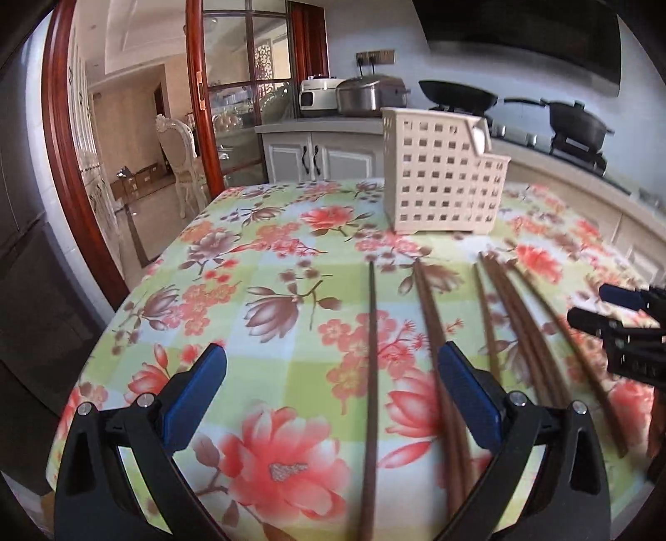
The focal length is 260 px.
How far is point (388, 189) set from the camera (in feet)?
1.012

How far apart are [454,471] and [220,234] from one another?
37.5 centimetres

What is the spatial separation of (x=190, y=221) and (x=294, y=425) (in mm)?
2589

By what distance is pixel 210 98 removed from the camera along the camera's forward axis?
0.997 m

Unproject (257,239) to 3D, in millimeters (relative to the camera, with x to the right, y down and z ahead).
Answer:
(-96, -44, 319)

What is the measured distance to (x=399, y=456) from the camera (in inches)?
4.57

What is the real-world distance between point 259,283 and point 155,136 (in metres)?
6.017

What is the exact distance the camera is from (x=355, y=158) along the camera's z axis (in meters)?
0.868

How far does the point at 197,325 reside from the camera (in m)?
0.206

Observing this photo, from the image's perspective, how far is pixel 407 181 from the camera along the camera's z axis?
0.259 meters

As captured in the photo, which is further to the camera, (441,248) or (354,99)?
(354,99)

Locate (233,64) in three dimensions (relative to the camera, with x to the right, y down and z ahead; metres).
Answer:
(-0.543, -1.152, 0.980)

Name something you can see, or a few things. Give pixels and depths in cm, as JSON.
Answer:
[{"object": "single chopstick", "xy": [371, 375], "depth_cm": 16.3}, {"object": "white perforated utensil basket", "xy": [442, 175], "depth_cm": 25.1}]

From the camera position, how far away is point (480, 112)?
2.165ft

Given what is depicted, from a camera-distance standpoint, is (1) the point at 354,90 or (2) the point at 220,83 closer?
(1) the point at 354,90

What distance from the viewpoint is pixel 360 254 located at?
27.7 centimetres

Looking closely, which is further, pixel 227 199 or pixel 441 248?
pixel 227 199

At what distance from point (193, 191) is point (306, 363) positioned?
7.979 ft
